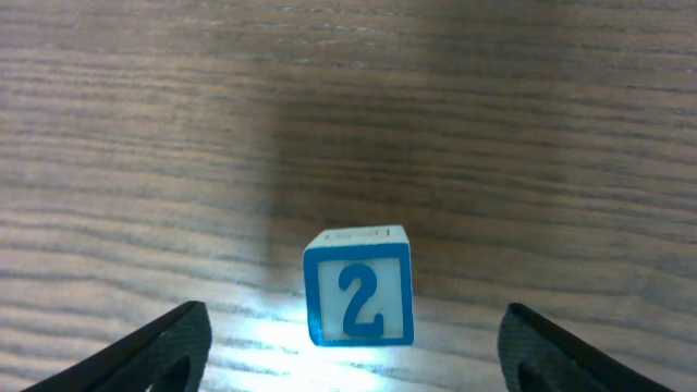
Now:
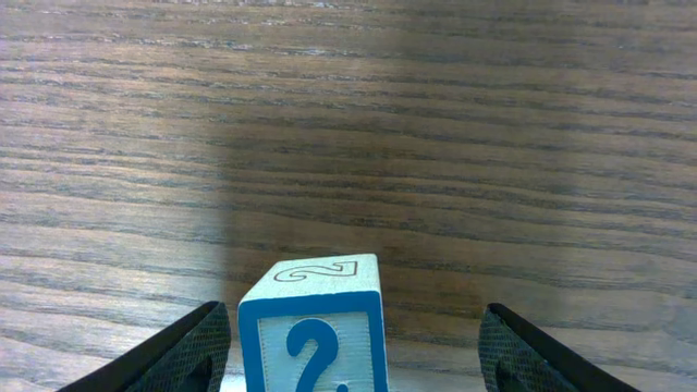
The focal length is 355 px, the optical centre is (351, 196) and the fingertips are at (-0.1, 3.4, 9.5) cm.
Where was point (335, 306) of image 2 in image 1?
[375, 254]
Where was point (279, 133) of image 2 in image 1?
[327, 129]
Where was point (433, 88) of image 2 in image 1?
[452, 96]
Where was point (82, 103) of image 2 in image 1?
[175, 103]
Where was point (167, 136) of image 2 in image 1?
[239, 130]
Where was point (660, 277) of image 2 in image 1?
[635, 251]
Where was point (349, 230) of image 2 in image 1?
[381, 207]
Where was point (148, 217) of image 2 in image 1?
[222, 193]
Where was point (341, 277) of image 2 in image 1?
[378, 236]
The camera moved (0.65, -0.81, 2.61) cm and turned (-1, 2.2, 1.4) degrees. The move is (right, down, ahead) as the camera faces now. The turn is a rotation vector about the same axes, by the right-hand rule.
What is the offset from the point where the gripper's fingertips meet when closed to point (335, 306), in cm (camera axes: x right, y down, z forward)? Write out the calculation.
Match in image 1: (375, 254)
Lens distortion: small
Without the rotation = (375, 254) rotated by (1, -2.2, -1.4) degrees = (363, 247)
Disparity in y = 247 - 306 = -59 px
Pixels from centre = 247 - 196 = 51 px
Depth = (focal length * move down - pixels from centre * move ahead) / disparity = (355 * (-0.81) - 51 * 2.61) / (-59) = (-287.55 - 133.11) / (-59) = -420.66 / (-59) = 7.1 cm
Right of the camera = (x - centre x) * depth / focal length = (335 - 351) * 7.1 / 355 = -0.3 cm
Down from the camera = (y - centre y) * depth / focal length = (306 - 196) * 7.1 / 355 = 2.2 cm
Offset = (right, down, depth) - fingertips = (-0.3, 2.2, 7.1) - (-0.1, 3.4, 9.5) = (-0.2, -1.2, -2.4) cm
Between the fingers? no
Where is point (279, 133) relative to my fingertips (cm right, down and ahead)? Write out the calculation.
Match in image 1: (327, 129)
Lens distortion: small
Without the rotation = (327, 129) rotated by (1, -2.2, -1.4) degrees = (311, 123)
Disparity in x = 311 - 279 = 32 px
Pixels from centre = 311 - 351 = -40 px
Depth = (focal length * move right - pixels from centre * move ahead) / disparity = (355 * 0.65 - (-40) * 2.61) / 32 = (230.75 - (-104.4)) / 32 = 335.15 / 32 = 10.5 cm
Right of the camera = (x - centre x) * depth / focal length = (279 - 351) * 10.5 / 355 = -2.1 cm
Down from the camera = (y - centre y) * depth / focal length = (133 - 196) * 10.5 / 355 = -1.9 cm
Offset = (right, down, depth) - fingertips = (-2.1, -1.9, 10.5) - (-0.1, 3.4, 9.5) = (-2.0, -5.3, 1.0) cm
Between the fingers? no
